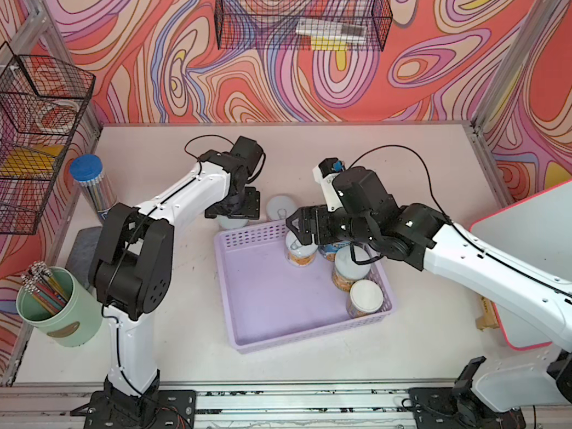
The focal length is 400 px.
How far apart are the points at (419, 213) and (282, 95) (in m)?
0.694
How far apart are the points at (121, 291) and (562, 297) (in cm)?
52.2
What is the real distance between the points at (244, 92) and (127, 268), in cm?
75.3
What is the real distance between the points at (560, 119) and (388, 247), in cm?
65.4
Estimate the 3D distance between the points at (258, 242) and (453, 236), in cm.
51.5
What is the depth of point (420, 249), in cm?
53.2
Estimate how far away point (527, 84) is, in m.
1.046
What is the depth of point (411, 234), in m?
0.543
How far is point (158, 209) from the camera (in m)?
0.550
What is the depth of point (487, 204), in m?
1.065
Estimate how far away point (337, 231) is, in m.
0.674
